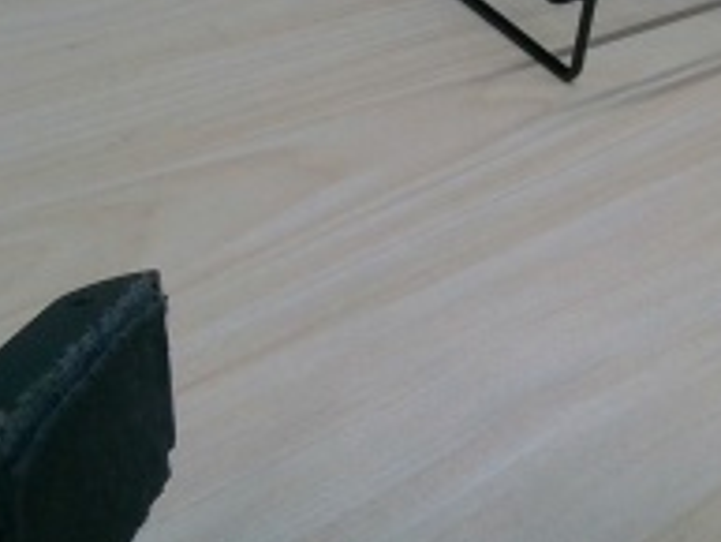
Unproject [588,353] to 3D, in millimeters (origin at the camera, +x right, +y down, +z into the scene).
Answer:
(58, 21, 203)

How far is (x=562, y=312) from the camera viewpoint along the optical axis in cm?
21.1

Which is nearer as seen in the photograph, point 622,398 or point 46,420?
point 46,420

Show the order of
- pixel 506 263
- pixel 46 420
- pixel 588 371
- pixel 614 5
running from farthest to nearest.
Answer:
pixel 614 5 > pixel 506 263 > pixel 588 371 > pixel 46 420

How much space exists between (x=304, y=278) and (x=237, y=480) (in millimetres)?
60

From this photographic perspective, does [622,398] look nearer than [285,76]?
Yes

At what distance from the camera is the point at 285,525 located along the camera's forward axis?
0.565 ft

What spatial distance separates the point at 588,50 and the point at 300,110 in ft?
0.368

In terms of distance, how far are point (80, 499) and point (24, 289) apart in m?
0.156

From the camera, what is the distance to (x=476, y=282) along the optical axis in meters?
0.219

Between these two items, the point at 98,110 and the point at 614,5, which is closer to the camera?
the point at 98,110

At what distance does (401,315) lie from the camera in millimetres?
211

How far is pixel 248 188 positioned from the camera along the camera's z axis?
244 mm

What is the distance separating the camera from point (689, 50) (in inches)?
11.79

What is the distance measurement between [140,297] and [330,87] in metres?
0.202

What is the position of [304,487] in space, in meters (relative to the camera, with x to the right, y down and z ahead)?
(-0.012, 0.047, 0.178)

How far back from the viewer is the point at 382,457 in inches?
7.20

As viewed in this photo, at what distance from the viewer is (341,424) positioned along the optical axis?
18.9 centimetres

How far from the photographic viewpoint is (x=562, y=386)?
7.70 inches

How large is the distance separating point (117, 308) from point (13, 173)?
18.4 centimetres

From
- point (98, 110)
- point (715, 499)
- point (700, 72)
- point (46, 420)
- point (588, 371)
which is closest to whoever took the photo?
point (46, 420)

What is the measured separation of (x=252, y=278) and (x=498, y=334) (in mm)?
67

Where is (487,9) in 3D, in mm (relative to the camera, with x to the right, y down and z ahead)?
(50, -102, 311)
